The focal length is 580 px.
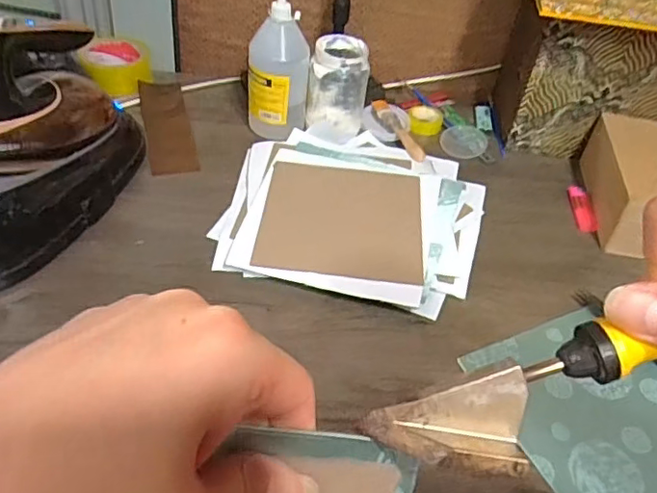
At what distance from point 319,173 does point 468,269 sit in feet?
0.69

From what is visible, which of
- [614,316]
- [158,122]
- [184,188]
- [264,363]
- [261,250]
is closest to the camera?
[264,363]

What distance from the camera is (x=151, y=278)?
595mm

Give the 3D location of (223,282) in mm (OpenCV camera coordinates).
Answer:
(-109, 37, 602)

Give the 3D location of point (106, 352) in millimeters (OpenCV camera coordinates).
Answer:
(-57, 27, 149)

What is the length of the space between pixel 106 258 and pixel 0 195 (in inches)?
4.53

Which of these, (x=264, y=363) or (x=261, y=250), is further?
(x=261, y=250)

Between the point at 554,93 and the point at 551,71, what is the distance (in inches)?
1.31

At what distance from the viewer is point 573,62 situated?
0.73 metres

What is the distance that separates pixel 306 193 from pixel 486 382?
507mm

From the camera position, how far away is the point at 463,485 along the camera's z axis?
46.6 cm

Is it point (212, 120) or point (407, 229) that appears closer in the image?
point (407, 229)

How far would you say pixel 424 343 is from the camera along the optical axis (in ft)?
1.83

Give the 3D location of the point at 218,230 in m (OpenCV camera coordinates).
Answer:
(-0.123, -0.018, 0.650)

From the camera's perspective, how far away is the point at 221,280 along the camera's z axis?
1.980 feet

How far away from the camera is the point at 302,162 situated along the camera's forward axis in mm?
729

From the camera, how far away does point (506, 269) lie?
683mm

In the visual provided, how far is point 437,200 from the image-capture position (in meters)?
0.70

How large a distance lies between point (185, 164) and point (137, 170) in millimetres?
59

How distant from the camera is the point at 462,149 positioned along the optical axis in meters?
0.81

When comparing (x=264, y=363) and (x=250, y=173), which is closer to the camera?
(x=264, y=363)

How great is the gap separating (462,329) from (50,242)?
1.381ft

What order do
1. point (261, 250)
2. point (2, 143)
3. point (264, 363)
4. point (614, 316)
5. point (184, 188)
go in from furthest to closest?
1. point (184, 188)
2. point (261, 250)
3. point (2, 143)
4. point (614, 316)
5. point (264, 363)
